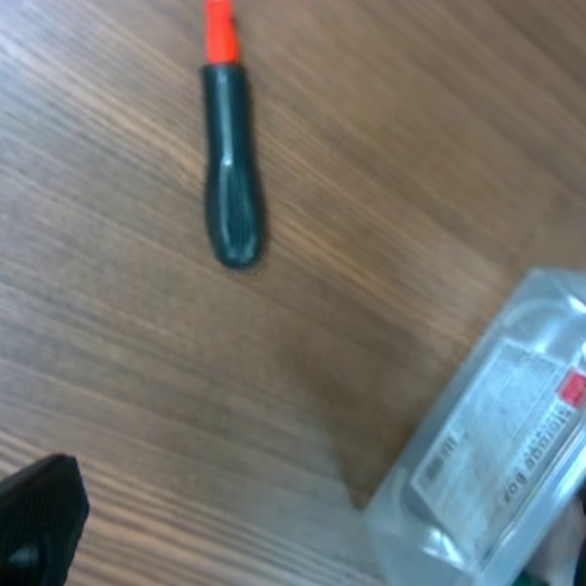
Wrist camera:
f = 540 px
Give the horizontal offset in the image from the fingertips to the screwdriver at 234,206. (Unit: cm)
3.9 left
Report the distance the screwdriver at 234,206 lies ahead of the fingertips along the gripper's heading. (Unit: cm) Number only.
12.5
